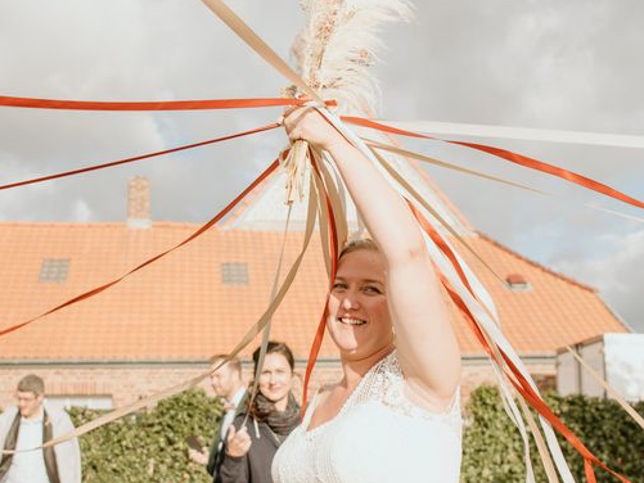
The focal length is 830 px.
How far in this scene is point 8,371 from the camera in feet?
57.4

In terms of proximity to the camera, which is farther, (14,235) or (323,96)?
(14,235)

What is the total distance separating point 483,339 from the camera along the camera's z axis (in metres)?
2.52

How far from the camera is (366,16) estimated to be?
93.5 inches

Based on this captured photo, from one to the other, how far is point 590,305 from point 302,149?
21.1 metres

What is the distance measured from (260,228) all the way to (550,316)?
828 centimetres

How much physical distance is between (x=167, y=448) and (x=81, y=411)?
114 centimetres

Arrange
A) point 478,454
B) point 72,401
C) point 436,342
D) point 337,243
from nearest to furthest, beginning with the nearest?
point 436,342 < point 337,243 < point 478,454 < point 72,401

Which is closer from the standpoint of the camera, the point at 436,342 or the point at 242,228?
the point at 436,342

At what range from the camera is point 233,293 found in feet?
67.1

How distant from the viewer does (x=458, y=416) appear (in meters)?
2.28

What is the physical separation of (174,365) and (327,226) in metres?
15.7

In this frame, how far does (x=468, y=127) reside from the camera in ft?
7.29

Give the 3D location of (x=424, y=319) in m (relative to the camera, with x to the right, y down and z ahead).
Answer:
(0.25, 0.19, 2.02)

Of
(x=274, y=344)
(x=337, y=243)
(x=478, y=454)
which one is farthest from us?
(x=478, y=454)

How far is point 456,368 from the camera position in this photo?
2128mm

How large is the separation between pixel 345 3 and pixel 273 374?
2661 millimetres

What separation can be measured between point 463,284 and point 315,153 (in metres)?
0.61

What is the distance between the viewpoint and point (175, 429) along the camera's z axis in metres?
10.0

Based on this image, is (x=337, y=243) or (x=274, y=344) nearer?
(x=337, y=243)

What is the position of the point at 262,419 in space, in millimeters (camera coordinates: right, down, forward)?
(-329, 994, 4685)

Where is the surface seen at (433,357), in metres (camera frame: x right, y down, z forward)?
(0.28, 0.29, 2.08)

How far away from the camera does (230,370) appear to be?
19.0 feet
